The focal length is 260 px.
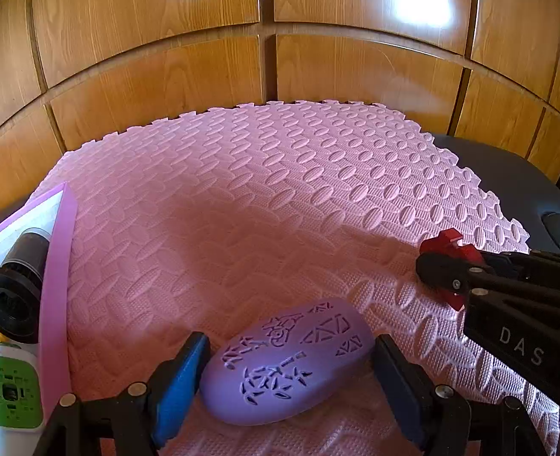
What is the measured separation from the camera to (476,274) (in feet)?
0.30

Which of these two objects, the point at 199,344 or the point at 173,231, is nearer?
the point at 199,344

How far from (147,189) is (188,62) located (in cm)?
23.7

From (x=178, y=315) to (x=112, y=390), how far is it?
0.06m

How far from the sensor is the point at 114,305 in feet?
0.42

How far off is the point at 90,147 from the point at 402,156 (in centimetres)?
44.2

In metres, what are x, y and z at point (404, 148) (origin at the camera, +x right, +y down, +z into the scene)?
(0.144, -0.097, 0.274)

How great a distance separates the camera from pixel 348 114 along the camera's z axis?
13.60 inches

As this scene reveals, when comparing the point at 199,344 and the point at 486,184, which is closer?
the point at 199,344

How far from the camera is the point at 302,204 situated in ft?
0.63

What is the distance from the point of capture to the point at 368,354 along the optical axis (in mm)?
91

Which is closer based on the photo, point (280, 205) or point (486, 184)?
point (280, 205)

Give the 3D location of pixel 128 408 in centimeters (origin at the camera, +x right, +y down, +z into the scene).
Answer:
(-4.5, 5.0, 5.3)

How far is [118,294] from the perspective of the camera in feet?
0.44

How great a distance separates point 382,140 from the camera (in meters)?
0.29

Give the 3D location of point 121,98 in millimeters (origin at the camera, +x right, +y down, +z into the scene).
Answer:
(-249, -215, 324)

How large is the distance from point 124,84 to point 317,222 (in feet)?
1.23

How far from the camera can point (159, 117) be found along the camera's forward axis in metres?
0.36

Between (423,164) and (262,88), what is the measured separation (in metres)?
0.27

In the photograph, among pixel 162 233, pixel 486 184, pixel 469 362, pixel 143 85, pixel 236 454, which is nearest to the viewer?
pixel 236 454

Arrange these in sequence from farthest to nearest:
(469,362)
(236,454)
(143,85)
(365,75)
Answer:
1. (365,75)
2. (143,85)
3. (469,362)
4. (236,454)

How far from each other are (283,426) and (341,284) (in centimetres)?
8.2

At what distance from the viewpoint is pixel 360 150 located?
26.0cm
